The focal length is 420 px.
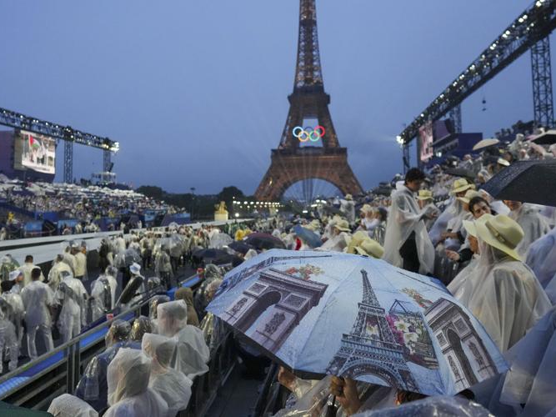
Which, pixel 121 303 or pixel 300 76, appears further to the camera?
pixel 300 76

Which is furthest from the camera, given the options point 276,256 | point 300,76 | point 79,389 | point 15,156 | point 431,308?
point 300,76

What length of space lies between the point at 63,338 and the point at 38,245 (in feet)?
27.9

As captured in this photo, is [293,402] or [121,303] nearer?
[293,402]

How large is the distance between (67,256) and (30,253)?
1347 millimetres

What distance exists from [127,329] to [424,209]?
3396 millimetres

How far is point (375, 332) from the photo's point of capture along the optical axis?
1582mm

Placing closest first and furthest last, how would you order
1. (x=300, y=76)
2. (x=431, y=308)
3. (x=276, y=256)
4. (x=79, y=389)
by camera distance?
(x=431, y=308)
(x=276, y=256)
(x=79, y=389)
(x=300, y=76)

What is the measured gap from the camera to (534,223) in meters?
4.79

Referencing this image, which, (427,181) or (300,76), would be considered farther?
(300,76)

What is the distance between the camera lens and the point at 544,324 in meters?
1.82

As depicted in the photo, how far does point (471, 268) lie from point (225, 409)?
11.2 ft

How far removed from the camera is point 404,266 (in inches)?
186

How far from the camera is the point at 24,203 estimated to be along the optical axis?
31773 millimetres

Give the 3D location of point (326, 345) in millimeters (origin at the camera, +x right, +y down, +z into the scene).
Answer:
(176, 498, 1528)

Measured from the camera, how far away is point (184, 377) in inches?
129

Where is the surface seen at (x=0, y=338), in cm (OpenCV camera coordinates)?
(-460, 215, 716)

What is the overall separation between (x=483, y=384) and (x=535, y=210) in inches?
137

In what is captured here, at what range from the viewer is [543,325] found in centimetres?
182

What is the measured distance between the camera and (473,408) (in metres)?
0.84

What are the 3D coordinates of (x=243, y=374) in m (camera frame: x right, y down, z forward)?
(-0.49, 2.41, 6.15)

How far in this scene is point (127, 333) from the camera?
4053 mm

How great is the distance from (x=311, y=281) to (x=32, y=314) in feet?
24.5
